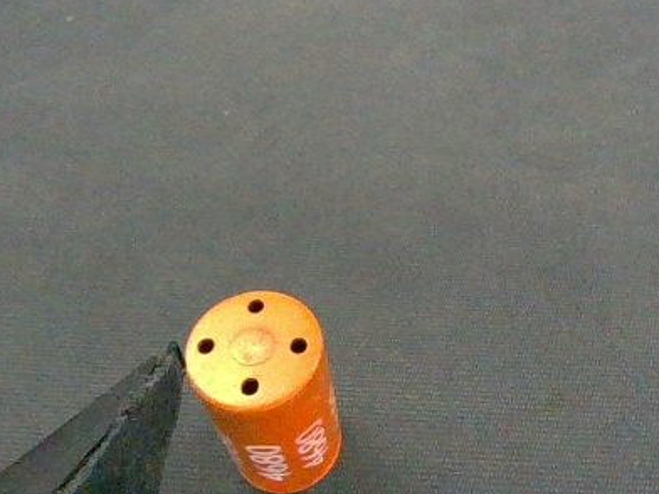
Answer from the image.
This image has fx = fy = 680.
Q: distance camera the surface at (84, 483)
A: 3.0 in
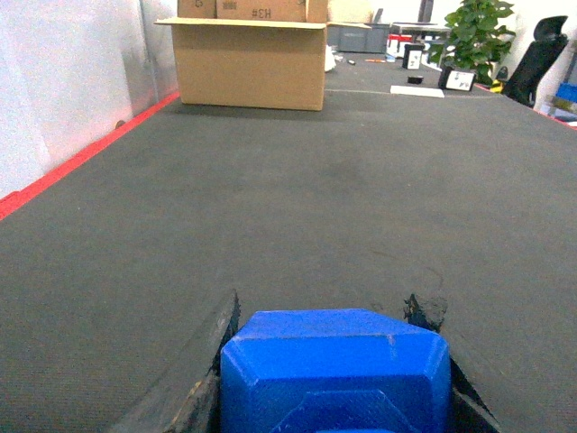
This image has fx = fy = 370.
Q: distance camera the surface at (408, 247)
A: 20.4 in
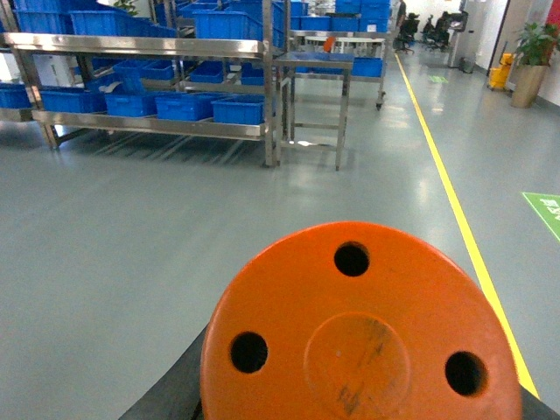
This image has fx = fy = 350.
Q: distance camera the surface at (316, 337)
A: 3.0 in
